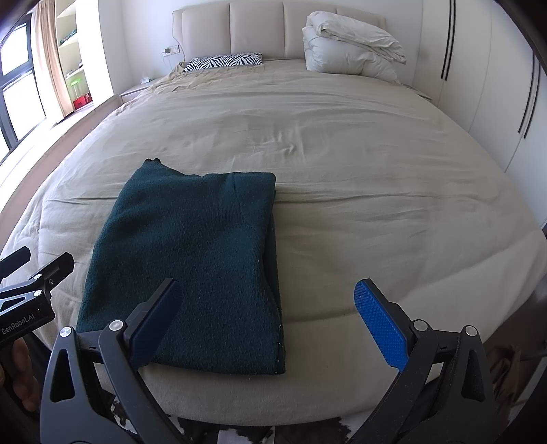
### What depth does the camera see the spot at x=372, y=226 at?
24.0 centimeters

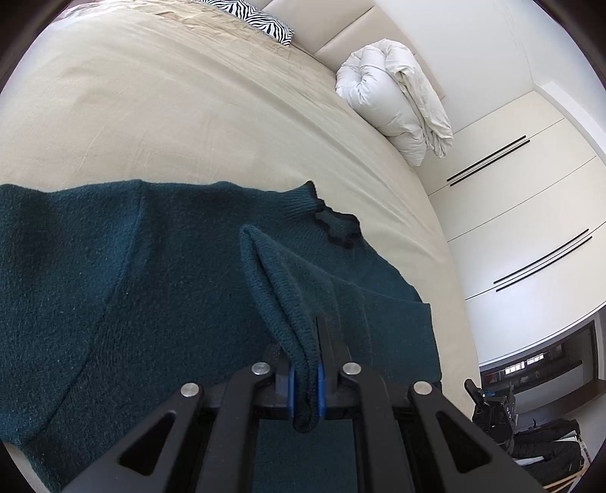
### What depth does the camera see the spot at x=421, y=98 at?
76.1 centimeters

